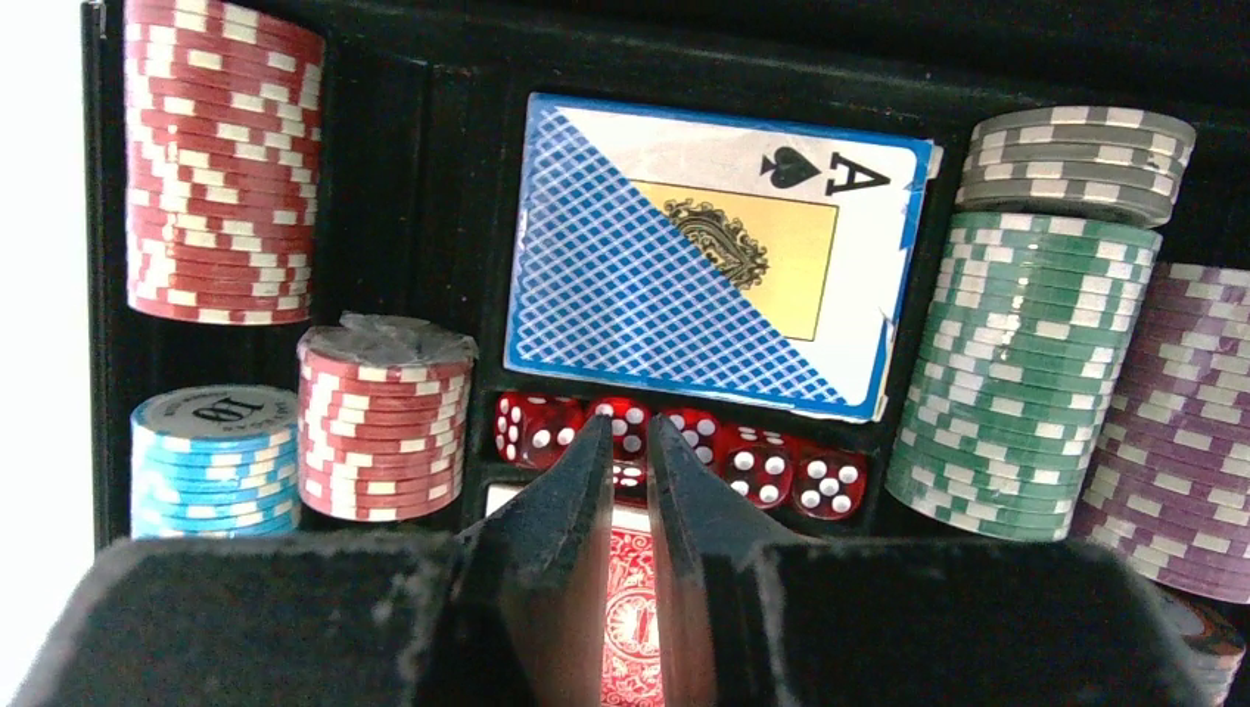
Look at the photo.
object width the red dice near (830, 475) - 1.7 cm
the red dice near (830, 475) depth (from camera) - 15.5 cm
